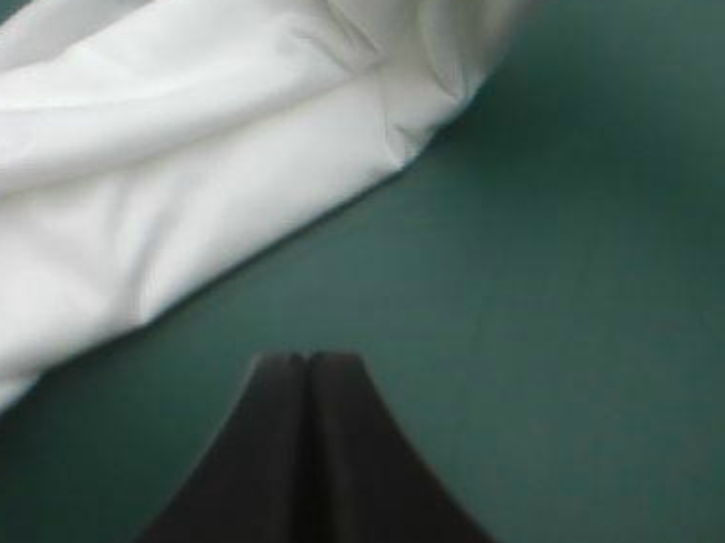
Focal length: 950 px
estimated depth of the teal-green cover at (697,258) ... 14.8 inches
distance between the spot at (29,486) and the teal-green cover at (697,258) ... 10.5 inches
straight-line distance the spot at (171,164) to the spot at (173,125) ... 0.6 inches
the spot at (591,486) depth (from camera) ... 14.2 inches
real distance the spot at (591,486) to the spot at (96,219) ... 8.1 inches
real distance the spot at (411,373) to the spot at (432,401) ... 0.5 inches
